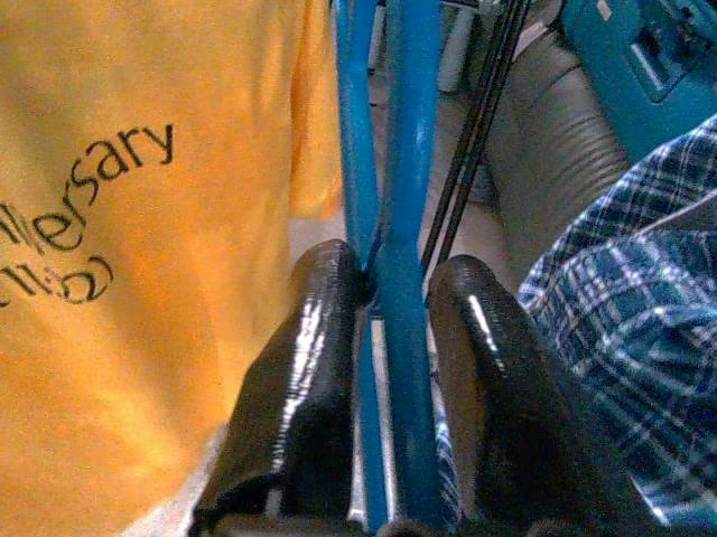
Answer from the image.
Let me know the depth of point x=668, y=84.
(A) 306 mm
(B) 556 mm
B
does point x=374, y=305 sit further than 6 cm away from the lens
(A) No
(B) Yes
B
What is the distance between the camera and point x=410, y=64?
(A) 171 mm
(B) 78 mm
B
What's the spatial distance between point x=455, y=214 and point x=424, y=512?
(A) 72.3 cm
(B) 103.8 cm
A
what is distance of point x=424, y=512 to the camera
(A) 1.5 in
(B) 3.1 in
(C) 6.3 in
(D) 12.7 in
B
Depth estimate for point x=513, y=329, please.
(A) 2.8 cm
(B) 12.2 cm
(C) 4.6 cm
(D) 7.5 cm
D
